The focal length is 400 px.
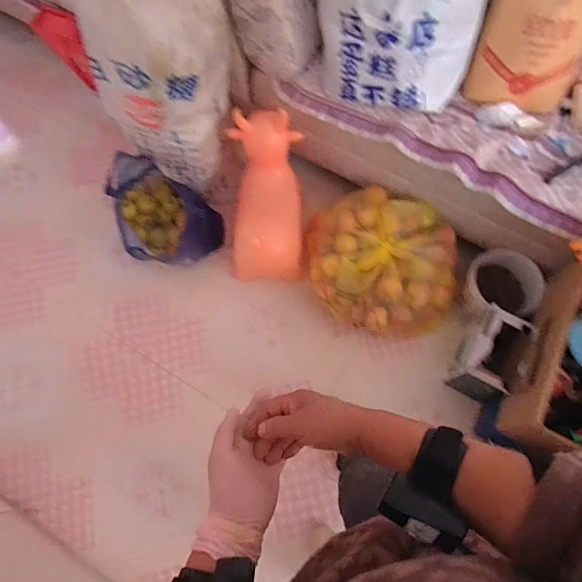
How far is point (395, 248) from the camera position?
1.171 metres

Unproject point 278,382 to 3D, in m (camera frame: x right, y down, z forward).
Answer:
(-0.039, 0.307, 1.326)

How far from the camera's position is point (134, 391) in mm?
1254

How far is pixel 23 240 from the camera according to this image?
1413mm

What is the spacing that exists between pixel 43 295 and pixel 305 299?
868 mm

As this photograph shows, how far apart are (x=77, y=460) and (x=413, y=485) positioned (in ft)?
3.763

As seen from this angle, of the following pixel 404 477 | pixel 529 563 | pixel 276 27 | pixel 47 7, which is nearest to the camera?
pixel 529 563

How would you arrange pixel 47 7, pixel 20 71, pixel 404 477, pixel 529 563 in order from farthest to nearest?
1. pixel 20 71
2. pixel 47 7
3. pixel 404 477
4. pixel 529 563

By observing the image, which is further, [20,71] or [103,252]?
[20,71]

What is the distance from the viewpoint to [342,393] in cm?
130.2

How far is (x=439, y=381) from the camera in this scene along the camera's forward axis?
4.044ft

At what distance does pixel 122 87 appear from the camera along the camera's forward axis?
103.7 cm

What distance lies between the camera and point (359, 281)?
1181 millimetres

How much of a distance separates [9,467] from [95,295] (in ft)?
1.773

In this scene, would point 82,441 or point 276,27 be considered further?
point 82,441

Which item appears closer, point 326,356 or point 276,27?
point 276,27

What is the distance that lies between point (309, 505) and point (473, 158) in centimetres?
107.6

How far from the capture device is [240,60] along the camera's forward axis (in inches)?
46.34

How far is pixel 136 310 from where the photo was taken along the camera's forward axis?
4.399 ft

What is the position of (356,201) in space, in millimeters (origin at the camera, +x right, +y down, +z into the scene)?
(214, -285, 1250)

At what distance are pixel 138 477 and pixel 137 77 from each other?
1094 mm

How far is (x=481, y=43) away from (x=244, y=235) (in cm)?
84.5

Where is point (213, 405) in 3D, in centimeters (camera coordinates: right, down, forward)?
(-24.3, 36.7, 128.1)
